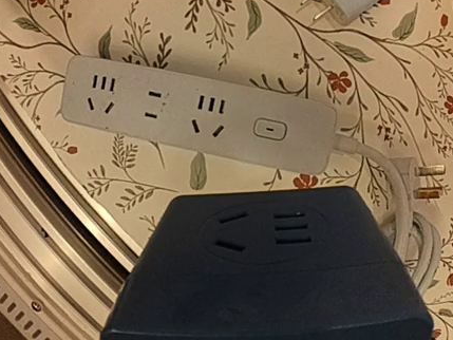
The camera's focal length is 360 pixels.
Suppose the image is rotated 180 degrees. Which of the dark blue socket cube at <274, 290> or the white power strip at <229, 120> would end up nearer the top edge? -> the dark blue socket cube
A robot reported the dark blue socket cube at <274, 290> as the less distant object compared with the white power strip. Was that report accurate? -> yes
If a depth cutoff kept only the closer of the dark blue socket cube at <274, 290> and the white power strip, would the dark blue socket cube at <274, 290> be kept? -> yes
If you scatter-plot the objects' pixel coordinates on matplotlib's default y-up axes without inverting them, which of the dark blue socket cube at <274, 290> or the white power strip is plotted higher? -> the dark blue socket cube
